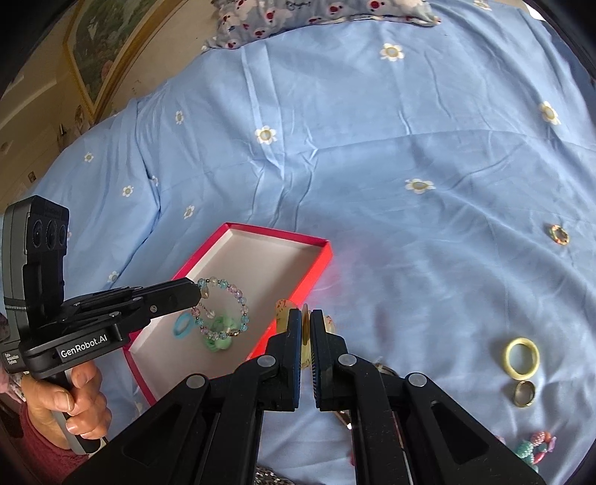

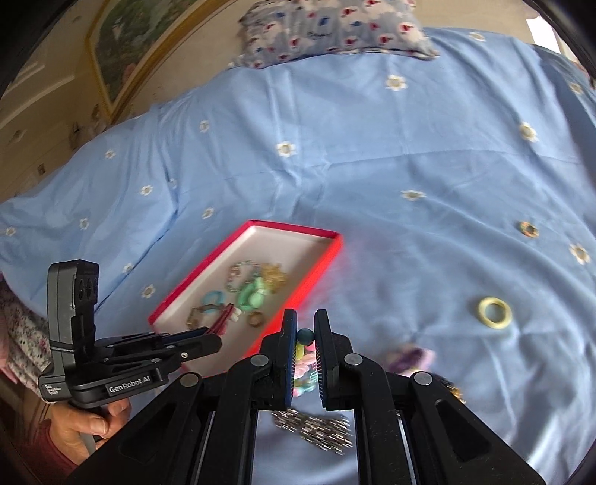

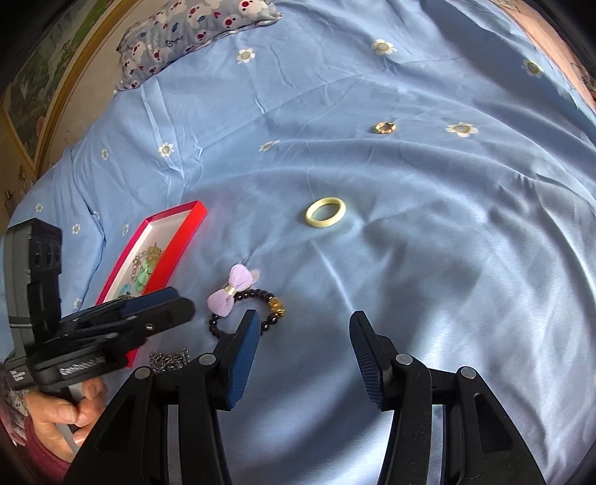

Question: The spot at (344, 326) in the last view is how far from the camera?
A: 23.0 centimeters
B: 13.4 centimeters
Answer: B: 13.4 centimeters

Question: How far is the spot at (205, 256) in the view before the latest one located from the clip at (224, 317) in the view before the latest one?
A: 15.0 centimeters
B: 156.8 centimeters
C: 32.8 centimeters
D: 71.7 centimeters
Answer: C: 32.8 centimeters

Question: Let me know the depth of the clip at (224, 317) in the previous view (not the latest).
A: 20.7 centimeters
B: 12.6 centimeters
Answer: A: 20.7 centimeters

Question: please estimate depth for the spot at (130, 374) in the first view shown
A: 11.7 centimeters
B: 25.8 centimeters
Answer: B: 25.8 centimeters

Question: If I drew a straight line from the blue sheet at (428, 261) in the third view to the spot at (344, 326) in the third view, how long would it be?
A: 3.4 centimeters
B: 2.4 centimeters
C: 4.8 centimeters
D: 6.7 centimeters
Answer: D: 6.7 centimeters

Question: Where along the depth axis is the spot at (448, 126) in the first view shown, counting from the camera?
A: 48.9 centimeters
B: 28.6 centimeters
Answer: B: 28.6 centimeters

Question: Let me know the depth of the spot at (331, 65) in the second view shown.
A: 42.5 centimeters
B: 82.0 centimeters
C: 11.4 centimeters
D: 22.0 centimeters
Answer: A: 42.5 centimeters

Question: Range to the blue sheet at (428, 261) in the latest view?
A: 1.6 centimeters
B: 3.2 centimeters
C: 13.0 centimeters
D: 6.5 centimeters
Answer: C: 13.0 centimeters

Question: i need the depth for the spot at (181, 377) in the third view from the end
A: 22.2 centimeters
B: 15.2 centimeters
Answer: A: 22.2 centimeters

